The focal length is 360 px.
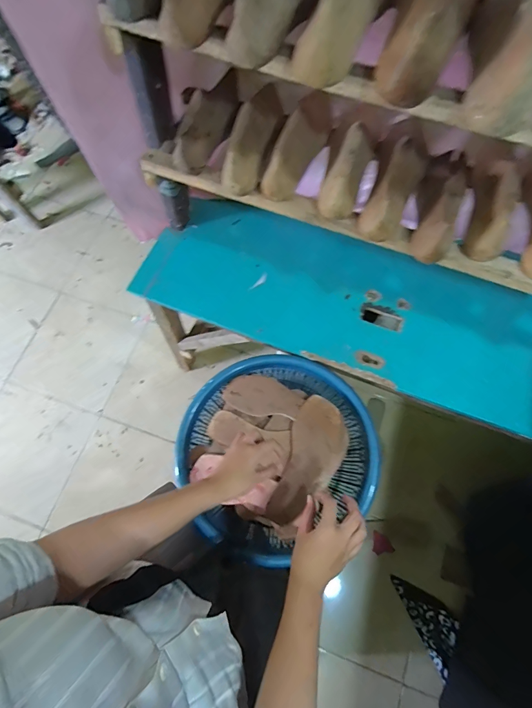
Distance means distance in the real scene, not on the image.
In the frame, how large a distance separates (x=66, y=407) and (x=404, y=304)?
118.2cm

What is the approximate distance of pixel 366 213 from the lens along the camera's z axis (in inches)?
21.05

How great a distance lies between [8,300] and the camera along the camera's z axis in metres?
1.438

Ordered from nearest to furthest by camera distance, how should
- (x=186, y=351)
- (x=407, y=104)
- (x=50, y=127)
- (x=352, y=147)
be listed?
(x=407, y=104)
(x=352, y=147)
(x=186, y=351)
(x=50, y=127)

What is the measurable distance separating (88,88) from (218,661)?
0.805m

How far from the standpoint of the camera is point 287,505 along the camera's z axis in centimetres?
65.0

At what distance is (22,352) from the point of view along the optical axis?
136.9 centimetres

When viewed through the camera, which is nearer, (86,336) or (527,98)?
(527,98)

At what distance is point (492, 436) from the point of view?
112.3 cm

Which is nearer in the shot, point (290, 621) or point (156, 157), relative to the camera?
point (290, 621)

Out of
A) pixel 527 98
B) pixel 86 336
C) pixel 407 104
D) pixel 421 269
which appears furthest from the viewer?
pixel 86 336

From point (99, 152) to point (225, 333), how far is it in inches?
17.23

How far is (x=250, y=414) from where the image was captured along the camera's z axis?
0.724 metres

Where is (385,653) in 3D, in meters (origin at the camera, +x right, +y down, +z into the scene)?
(0.343, 0.863, 1.045)

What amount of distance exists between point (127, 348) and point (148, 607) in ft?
3.694

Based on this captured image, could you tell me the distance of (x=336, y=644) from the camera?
42.25 inches

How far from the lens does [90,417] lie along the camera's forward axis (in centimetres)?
128.8

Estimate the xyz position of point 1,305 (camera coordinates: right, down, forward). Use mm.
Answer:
(-1042, -190, 1430)

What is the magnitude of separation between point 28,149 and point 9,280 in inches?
28.59

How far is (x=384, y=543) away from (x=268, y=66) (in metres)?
1.226

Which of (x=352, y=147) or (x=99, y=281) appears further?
(x=99, y=281)

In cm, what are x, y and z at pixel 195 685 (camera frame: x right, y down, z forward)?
(-6.6, 31.4, 34.3)

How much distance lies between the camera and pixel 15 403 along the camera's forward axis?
4.264ft
